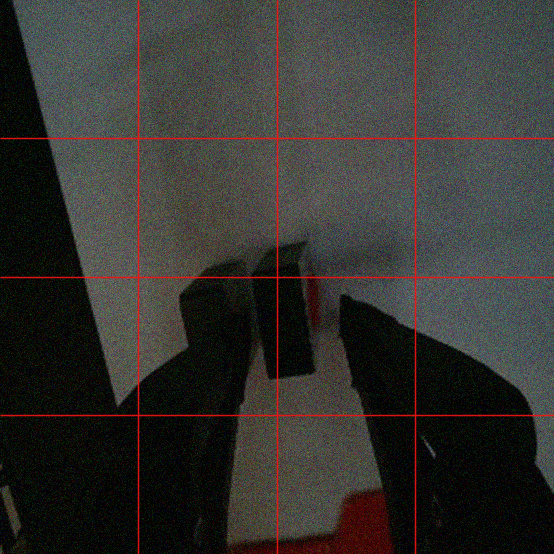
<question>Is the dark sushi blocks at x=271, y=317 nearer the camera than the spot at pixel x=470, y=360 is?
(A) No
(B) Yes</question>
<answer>A</answer>
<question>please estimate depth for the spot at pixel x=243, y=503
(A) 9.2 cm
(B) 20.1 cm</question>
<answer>B</answer>
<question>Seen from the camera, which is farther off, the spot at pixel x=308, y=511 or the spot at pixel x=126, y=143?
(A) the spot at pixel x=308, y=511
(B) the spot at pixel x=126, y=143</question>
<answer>A</answer>
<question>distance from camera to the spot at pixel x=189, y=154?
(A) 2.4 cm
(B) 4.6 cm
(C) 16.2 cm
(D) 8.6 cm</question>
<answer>C</answer>
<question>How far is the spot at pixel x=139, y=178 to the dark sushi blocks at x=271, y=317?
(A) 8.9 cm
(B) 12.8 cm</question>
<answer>A</answer>
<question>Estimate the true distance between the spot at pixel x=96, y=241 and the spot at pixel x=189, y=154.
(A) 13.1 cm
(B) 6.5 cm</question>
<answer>B</answer>
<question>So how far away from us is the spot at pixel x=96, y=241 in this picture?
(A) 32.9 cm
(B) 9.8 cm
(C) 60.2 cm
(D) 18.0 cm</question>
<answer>D</answer>
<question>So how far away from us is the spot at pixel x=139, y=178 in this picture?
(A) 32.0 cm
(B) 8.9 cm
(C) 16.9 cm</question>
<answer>C</answer>
